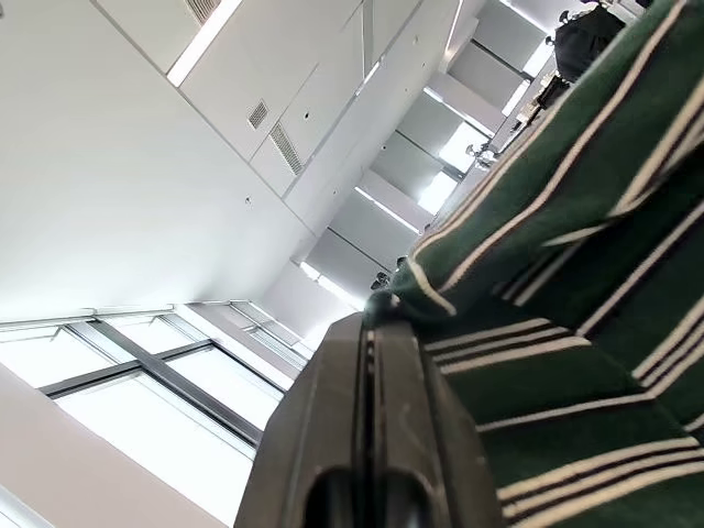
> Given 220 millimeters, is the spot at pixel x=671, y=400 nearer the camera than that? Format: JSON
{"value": true}
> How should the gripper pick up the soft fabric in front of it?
Pinch a raised fold and lift gently
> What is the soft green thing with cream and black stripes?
A piece of striped fabric
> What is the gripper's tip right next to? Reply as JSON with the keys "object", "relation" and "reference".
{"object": "gripper tip", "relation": "next to", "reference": "green striped fabric"}
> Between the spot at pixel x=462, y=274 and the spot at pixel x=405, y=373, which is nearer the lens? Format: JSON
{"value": "spot at pixel x=405, y=373"}
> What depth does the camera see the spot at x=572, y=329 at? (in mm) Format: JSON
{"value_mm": 99}
